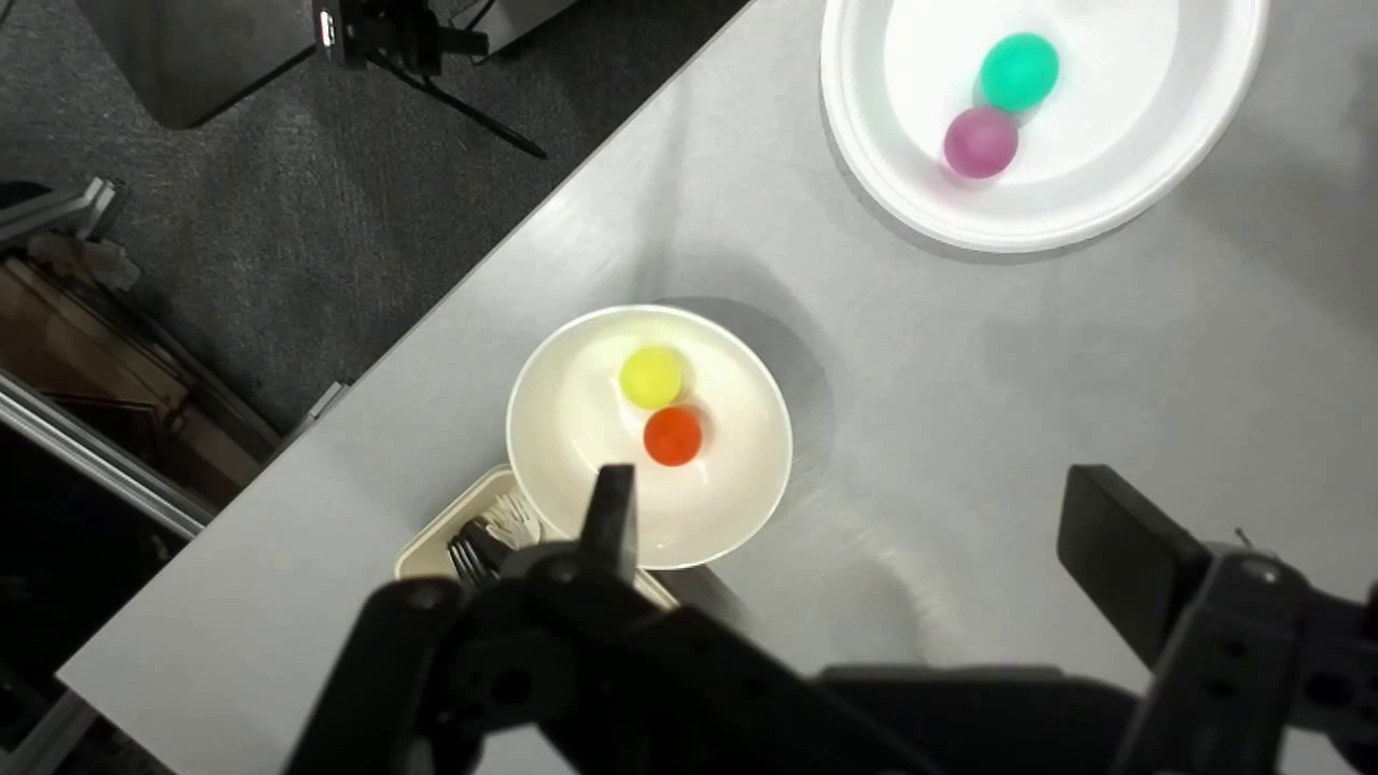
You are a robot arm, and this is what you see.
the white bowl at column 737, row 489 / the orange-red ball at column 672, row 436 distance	6 cm
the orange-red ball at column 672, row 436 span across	4 cm
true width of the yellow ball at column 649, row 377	4 cm
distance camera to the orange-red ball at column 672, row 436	51 cm
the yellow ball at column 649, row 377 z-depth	50 cm
